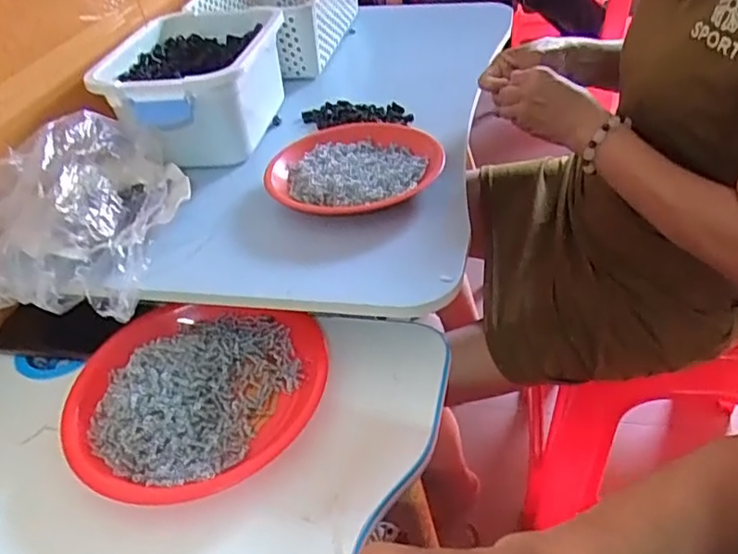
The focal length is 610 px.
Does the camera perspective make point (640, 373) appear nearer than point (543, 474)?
Yes

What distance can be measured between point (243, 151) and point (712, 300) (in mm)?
595

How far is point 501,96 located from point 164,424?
523 millimetres

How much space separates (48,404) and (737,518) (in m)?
0.577

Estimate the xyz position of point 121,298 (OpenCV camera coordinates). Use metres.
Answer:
(-0.236, 0.021, 0.599)

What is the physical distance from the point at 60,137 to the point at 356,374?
0.386 meters

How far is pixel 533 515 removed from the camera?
3.555 ft

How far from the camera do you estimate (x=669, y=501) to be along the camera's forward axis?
0.318 m

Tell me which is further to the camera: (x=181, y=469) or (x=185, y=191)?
(x=185, y=191)

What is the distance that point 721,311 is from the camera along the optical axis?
691 millimetres

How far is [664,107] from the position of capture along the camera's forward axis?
617mm

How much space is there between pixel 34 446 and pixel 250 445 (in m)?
0.203

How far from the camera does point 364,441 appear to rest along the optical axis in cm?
52.0

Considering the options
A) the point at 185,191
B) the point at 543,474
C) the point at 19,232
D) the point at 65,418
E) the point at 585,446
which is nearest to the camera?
the point at 65,418

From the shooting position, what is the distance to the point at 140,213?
66.8cm

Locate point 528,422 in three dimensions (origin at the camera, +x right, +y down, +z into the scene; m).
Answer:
(0.313, 0.287, 1.194)

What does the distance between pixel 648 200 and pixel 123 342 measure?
525mm

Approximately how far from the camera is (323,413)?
538mm

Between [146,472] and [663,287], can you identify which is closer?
[146,472]

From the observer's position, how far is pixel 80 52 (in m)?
1.012

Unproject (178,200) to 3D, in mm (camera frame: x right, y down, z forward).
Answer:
(-209, -84, 684)

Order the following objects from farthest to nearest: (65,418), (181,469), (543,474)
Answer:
(543,474), (65,418), (181,469)

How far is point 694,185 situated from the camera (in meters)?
0.556
